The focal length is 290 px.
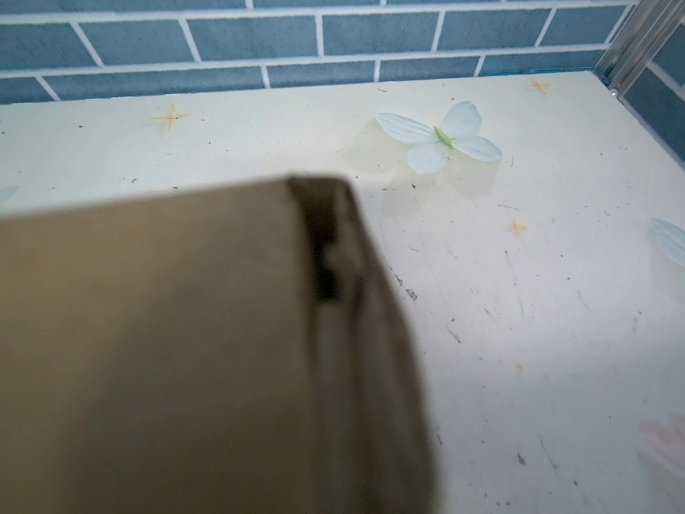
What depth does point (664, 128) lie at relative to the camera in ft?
1.057

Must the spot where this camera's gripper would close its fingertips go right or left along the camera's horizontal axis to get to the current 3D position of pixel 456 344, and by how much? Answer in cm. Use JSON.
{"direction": "right", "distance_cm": 6.7}

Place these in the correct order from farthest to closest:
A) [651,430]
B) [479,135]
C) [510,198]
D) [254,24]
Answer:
[254,24] > [479,135] > [510,198] > [651,430]

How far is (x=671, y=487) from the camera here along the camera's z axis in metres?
0.136

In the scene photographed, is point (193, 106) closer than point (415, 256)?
No

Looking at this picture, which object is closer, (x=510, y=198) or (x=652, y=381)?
(x=652, y=381)

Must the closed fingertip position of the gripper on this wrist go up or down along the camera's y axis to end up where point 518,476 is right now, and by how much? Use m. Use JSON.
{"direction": "down", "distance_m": 0.051}

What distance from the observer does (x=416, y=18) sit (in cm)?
30.3

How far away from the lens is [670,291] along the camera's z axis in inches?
7.55

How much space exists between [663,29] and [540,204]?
28.2 cm

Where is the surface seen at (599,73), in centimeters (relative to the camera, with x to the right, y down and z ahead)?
(33.0, -22.0, 36.4)

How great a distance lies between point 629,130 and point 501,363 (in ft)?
0.931

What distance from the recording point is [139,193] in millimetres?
237

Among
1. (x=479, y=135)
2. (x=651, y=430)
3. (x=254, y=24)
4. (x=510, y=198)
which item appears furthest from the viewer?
(x=254, y=24)

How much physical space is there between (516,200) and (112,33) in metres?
0.390

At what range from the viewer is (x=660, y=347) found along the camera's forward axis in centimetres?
17.2

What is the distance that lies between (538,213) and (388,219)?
121 mm

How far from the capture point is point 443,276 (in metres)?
0.198

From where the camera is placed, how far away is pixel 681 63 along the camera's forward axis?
0.996 feet

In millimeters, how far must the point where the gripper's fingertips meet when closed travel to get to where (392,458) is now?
72

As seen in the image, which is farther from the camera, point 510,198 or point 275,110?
point 275,110

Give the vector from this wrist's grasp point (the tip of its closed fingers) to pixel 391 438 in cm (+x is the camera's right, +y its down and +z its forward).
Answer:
(2.2, 3.6, 5.8)

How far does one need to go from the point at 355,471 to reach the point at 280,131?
0.866 ft

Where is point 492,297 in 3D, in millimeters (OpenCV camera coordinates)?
(102, 26, 190)

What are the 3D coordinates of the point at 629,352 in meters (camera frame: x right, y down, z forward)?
(0.182, 0.056, 0.171)

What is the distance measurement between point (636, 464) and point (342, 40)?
390 millimetres

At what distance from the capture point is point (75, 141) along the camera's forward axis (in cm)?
26.7
